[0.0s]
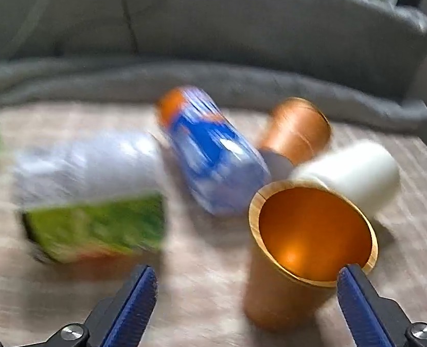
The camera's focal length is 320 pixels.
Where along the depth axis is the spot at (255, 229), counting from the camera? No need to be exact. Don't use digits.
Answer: One hundred fifty-four millimetres
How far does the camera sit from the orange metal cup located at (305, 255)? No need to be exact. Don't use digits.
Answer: One hundred ninety-eight millimetres
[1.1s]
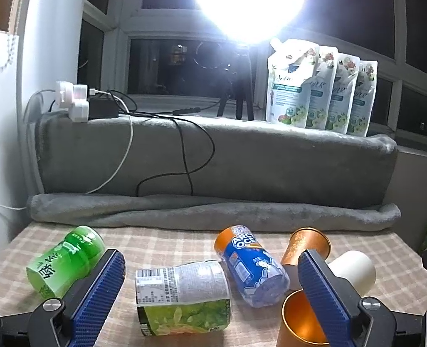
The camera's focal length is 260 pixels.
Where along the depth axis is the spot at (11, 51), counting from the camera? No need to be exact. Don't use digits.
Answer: Three hundred fifty-eight millimetres
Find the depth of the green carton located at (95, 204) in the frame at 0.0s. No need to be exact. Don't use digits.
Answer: One hundred seventy-eight millimetres
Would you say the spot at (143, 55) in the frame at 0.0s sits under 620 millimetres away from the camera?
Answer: Yep
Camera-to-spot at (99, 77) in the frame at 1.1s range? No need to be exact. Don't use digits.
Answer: One thousand thirty-four millimetres
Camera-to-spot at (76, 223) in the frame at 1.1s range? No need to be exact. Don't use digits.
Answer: Four hundred thirty-eight millimetres
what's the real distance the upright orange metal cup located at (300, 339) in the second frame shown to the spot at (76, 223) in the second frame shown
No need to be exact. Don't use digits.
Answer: Four hundred thirty-two millimetres
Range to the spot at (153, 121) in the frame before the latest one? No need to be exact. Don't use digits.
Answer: Three hundred seventy-eight millimetres
